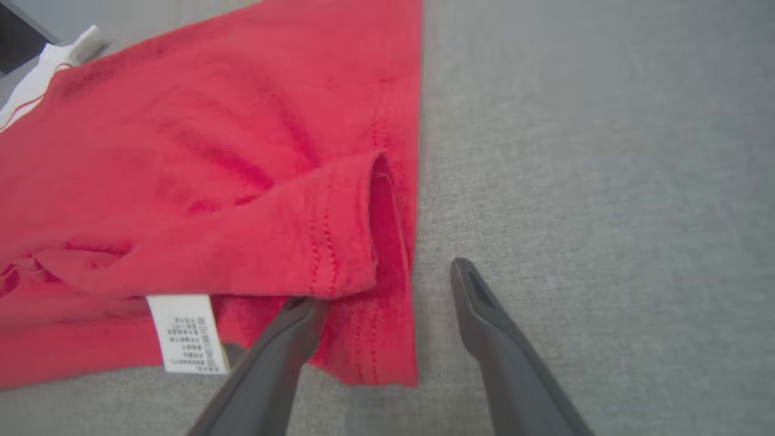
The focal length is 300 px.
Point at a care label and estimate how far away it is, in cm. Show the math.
Position in the image: (184, 333)
Endpoints: (178, 295), (199, 374)
Apparent size = √((199 - 178)² + (374 - 295)²) = 82 px
Actual size ≈ 2.7 cm
Distance = focal length × actual size / apparent size = 300 × 2.7 / 82 = 9.9 cm
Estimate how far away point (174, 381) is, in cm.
12.3
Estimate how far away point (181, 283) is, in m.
0.099
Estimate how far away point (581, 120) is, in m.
0.109
